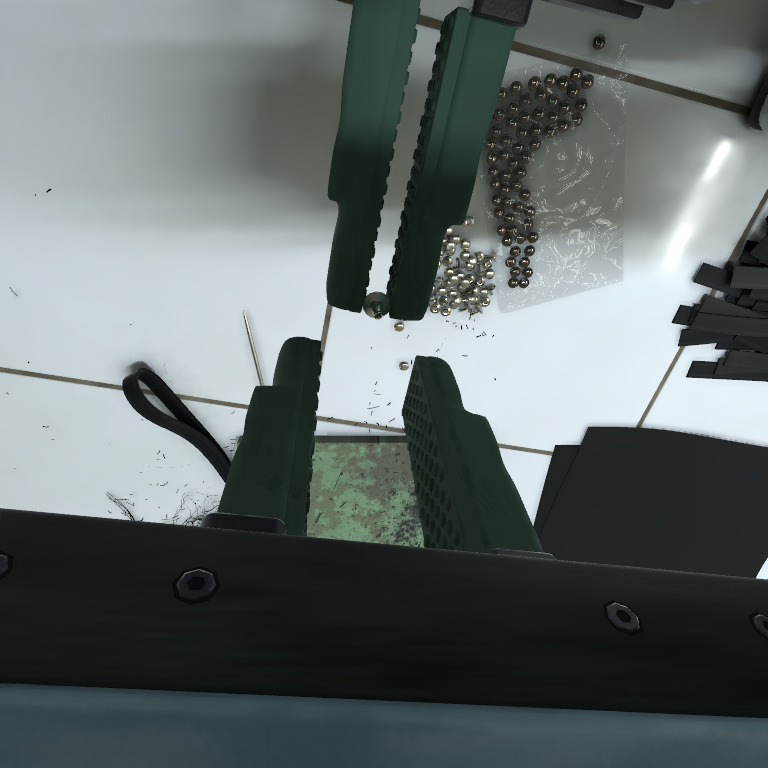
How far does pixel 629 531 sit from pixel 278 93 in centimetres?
51.8

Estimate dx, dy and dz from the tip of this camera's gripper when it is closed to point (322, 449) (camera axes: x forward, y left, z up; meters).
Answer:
(0.309, 0.048, -0.060)

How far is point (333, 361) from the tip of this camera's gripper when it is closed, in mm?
282

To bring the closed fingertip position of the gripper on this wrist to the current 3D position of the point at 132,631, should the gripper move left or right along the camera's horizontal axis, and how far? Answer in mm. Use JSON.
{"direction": "left", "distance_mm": 18}

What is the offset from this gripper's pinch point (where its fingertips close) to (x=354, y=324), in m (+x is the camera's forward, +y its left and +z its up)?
(0.263, 0.018, 0.045)

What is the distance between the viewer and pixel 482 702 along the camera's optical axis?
52 millimetres

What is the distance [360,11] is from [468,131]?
35 millimetres

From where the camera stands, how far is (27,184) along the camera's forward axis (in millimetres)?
352

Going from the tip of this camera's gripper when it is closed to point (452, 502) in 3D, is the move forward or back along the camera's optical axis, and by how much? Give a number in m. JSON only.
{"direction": "back", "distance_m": 0.055}

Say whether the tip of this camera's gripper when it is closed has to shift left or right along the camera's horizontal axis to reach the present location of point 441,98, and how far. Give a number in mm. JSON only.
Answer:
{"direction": "right", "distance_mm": 20}

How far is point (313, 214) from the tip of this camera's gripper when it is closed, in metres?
0.253

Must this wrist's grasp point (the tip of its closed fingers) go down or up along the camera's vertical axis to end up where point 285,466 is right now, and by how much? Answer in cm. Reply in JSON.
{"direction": "down", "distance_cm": 1.7}

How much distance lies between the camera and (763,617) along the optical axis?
6.8 cm

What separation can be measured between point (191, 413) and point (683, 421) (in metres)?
0.445

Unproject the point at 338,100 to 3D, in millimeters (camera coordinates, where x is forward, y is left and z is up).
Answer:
(337, 29, 184)

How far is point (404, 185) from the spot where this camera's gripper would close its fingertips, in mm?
254

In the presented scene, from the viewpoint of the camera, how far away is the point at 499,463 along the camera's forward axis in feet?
0.360

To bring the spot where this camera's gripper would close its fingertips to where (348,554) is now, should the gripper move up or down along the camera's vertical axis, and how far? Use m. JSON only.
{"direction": "down", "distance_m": 0.023}

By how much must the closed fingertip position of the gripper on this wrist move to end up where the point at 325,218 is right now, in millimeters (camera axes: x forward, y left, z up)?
(221, 36, 117)

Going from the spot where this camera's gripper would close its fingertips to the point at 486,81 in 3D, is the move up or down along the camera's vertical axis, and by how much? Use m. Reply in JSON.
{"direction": "up", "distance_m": 0.068}
